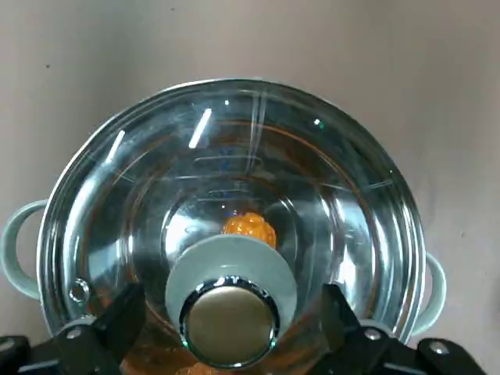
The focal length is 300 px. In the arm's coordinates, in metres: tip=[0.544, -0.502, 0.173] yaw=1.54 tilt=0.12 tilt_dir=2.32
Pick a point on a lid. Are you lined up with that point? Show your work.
Lid: pixel (204, 154)
Going straight down, the gripper lands at: (235, 290)
Gap right in the image ≈ -0.021 m
Gap up in the image ≈ 0.075 m
Image right, in the arm's axes = (cos(yaw), sin(yaw)) = (cos(1.54), sin(1.54)) = (0.031, 1.000)
Image up, in the arm's axes = (-sin(yaw), cos(yaw)) = (-1.000, 0.031)
Move = gap right · image right + gap up · image up = -0.021 · (0.031, 1.000) + 0.075 · (-1.000, 0.031) = (-0.076, -0.019) m
Goal = tip + move = (0.544, -0.502) + (-0.076, -0.019) = (0.468, -0.521) m
Length of the move = √((-0.076)² + (-0.019)²) = 0.078 m
Lined up (within 0.02 m)? 0.078 ≥ 0.02, so no
